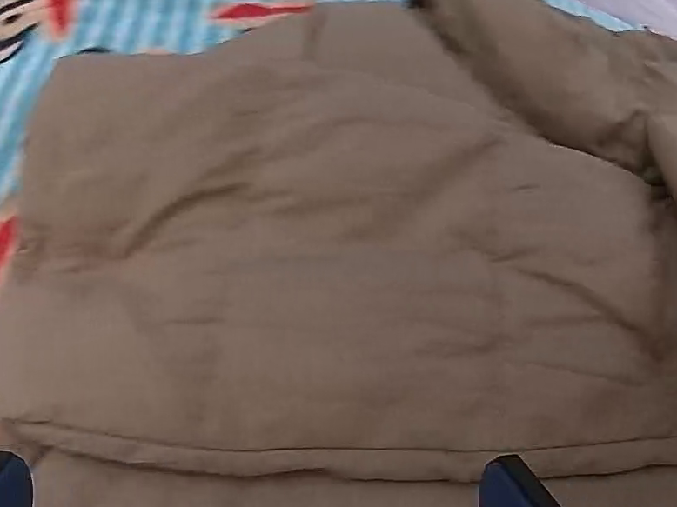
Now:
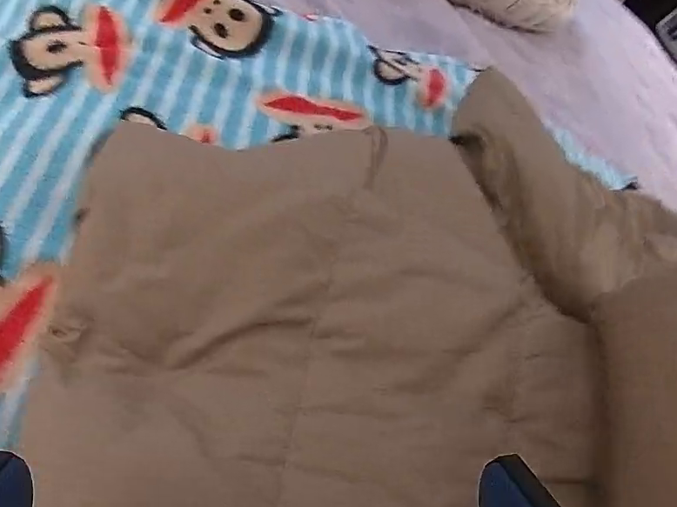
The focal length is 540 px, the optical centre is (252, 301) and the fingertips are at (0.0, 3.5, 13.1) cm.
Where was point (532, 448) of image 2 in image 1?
[531, 283]
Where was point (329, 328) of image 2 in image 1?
[260, 189]
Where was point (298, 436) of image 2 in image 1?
[234, 295]
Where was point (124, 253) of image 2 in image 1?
[61, 164]
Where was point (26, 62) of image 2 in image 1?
out of view
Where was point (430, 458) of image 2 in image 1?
[394, 303]
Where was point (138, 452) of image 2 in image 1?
[85, 333]
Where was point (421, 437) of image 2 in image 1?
[380, 283]
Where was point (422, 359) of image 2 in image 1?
[370, 205]
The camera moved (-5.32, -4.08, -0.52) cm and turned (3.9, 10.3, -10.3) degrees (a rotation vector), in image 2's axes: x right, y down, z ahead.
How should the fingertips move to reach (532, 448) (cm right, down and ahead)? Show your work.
In image 1: (531, 283)
Lens distortion: too large to triangulate
Estimated depth: about 20.1 cm
Right of the camera: about 11.9 cm
Down from the camera: about 6.2 cm
From the fingertips = (right, down, depth) - fingertips = (11.9, 6.2, 20.1) - (0.0, 3.5, 13.1) = (11.9, 2.7, 7.0) cm
Between the fingers? no
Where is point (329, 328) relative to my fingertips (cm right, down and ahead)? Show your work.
In image 1: (260, 189)
Lens distortion: small
With the camera's turn undone = (260, 189) rotated by (-3.9, -10.3, 10.3) degrees = (180, 220)
Disparity in x = 180 - 329 = -149 px
Pixels from centre = 180 - 252 = -72 px
Depth = (focal length * move right - pixels from centre * move ahead) / disparity = (540 * (-5.32) - (-72) * (-0.52)) / (-149) = (-2872.8 - 37.44) / (-149) = -2910.24 / (-149) = 19.5 cm
Right of the camera = (x - centre x) * depth / focal length = (329 - 252) * 19.5 / 540 = 2.8 cm
Down from the camera = (y - centre y) * depth / focal length = (328 - 301) * 19.5 / 540 = 1.0 cm
From the fingertips = (right, down, depth) - fingertips = (2.8, 1.0, 19.5) - (0.0, 3.5, 13.1) = (2.8, -2.5, 6.4) cm
Between the fingers? no
